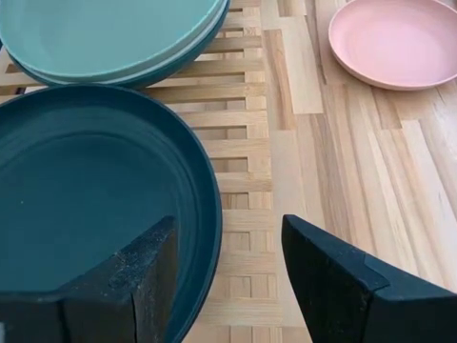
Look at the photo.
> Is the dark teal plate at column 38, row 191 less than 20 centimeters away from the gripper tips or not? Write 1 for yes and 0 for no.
1
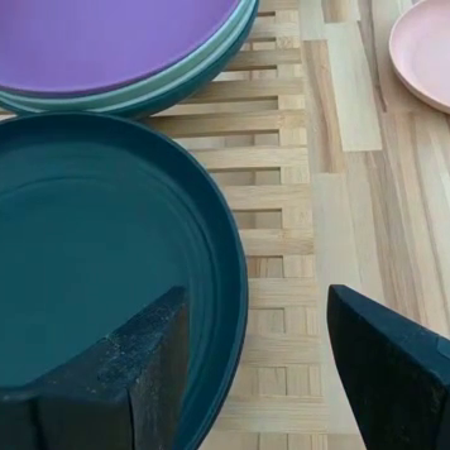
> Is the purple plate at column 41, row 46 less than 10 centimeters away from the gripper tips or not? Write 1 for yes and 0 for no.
0
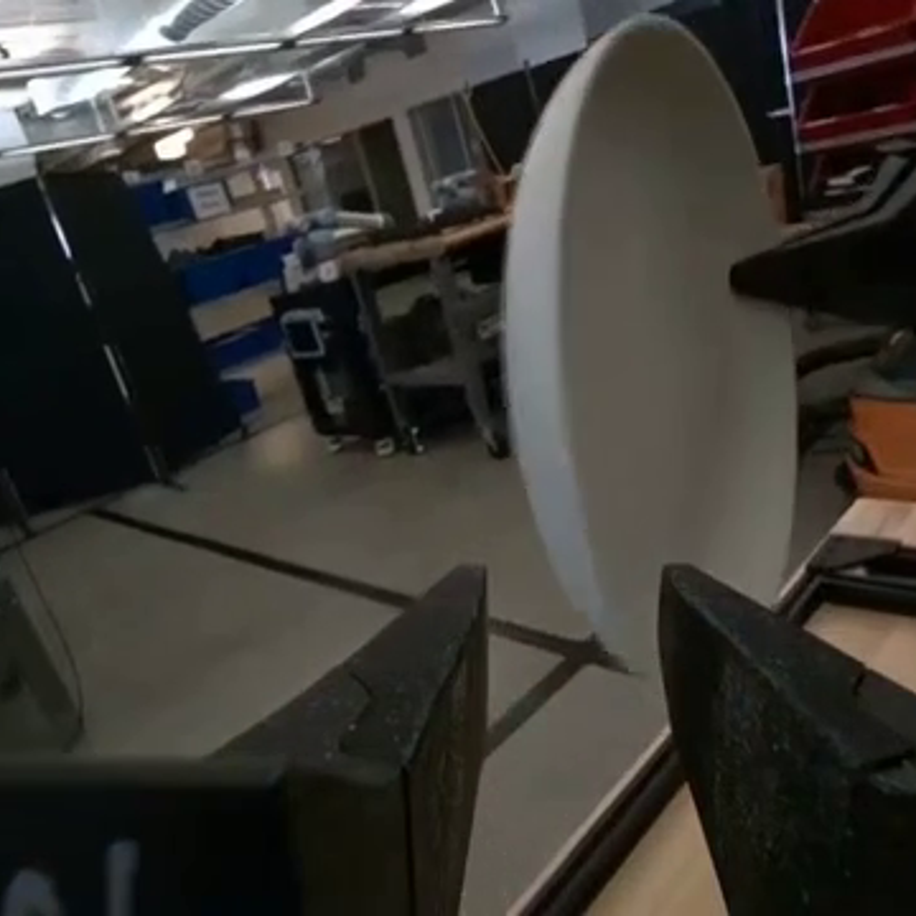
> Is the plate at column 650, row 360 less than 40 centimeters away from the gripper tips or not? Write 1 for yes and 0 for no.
1
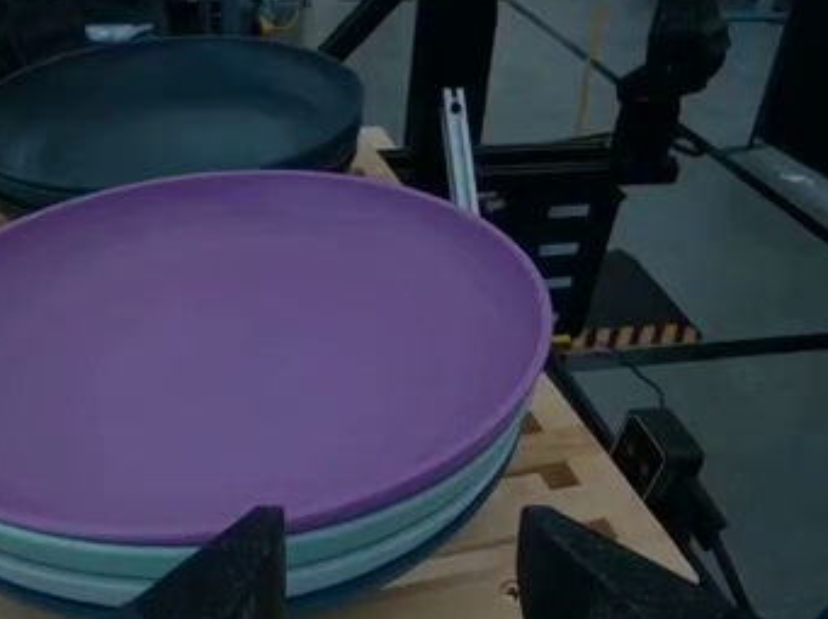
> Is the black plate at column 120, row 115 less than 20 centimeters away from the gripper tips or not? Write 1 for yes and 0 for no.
0
